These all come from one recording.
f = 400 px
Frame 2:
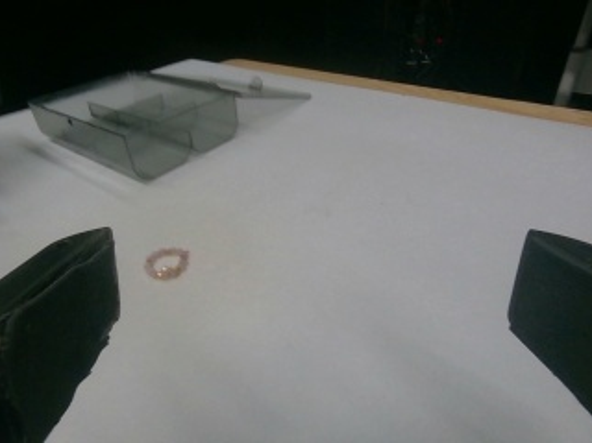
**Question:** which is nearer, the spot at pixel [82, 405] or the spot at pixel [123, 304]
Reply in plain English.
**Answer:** Between the spot at pixel [82, 405] and the spot at pixel [123, 304], the one more in the foreground is the spot at pixel [82, 405].

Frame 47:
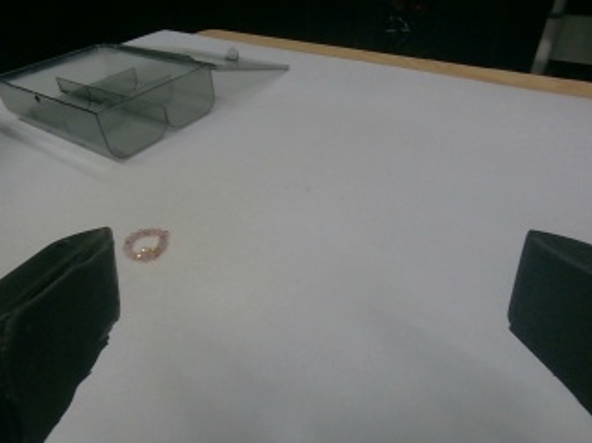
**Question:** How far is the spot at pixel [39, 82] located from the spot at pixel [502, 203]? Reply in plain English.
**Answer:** The distance separating the spot at pixel [39, 82] and the spot at pixel [502, 203] is roughly 44.5 centimeters.

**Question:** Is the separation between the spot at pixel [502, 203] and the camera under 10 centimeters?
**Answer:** no

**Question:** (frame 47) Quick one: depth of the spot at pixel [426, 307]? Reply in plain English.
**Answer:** The z-distance from the camera to the spot at pixel [426, 307] is 19.6 centimeters.

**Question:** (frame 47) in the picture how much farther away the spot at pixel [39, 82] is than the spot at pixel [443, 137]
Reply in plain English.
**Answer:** From the viewpoint, the spot at pixel [39, 82] is farther than the spot at pixel [443, 137] by approximately 8.0 centimeters.

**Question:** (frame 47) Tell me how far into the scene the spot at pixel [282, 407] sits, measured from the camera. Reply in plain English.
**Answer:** Relative to the camera, the spot at pixel [282, 407] sits at a depth of 16.1 centimeters.

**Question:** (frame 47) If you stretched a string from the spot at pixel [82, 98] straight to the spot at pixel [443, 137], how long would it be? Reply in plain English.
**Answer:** The spot at pixel [443, 137] lies at a distance from the spot at pixel [82, 98] of about 35.4 centimeters.

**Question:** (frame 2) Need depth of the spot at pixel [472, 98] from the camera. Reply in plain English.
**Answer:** Seen from the camera, the spot at pixel [472, 98] lies at a depth of 49.6 centimeters.

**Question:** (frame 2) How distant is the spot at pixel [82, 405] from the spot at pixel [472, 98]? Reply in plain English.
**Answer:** The actual distance between the spot at pixel [472, 98] and the spot at pixel [82, 405] is close to 50.3 centimeters.

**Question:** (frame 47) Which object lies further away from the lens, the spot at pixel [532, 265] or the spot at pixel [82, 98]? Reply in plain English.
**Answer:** Between the spot at pixel [532, 265] and the spot at pixel [82, 98], the one lying at greater depth is the spot at pixel [82, 98].

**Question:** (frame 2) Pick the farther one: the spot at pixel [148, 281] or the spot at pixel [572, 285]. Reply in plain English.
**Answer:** Of the two, the spot at pixel [148, 281] and the spot at pixel [572, 285], the farther is the spot at pixel [148, 281].

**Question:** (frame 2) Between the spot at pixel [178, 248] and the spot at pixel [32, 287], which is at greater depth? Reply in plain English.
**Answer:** Out of the spot at pixel [178, 248] and the spot at pixel [32, 287], the one further from the camera is the spot at pixel [178, 248].

